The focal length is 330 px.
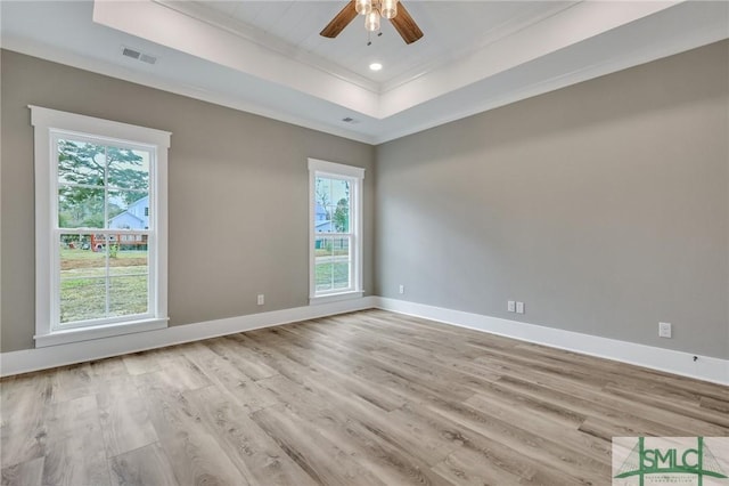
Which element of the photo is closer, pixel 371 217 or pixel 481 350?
pixel 481 350

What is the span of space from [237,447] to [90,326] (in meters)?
2.36

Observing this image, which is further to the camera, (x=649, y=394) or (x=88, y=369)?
(x=88, y=369)

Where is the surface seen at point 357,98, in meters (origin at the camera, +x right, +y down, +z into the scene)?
(-0.10, -1.88, 4.34)

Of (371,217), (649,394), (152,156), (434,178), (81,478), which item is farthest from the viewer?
(371,217)

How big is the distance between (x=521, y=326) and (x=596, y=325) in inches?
29.3

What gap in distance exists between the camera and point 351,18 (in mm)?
2510

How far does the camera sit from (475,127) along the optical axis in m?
4.29

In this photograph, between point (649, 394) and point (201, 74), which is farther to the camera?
point (201, 74)

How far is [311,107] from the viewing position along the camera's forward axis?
427 centimetres

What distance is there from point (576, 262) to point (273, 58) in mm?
3844

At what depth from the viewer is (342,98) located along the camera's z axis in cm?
418

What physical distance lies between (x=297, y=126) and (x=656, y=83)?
12.9 feet

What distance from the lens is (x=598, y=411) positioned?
7.32 feet

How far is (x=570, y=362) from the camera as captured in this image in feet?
10.3

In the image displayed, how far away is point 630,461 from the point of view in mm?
1730

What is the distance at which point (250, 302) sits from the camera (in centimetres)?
425

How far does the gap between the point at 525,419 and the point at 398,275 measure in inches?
128

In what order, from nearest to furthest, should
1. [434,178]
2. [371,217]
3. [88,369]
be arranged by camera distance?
1. [88,369]
2. [434,178]
3. [371,217]

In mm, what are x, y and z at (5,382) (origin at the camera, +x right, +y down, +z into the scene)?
(-2878, 1117, 2668)

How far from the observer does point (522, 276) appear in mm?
3846

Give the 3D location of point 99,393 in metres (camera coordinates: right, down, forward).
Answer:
(-2.00, 1.13, 2.51)

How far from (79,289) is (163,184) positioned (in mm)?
1273
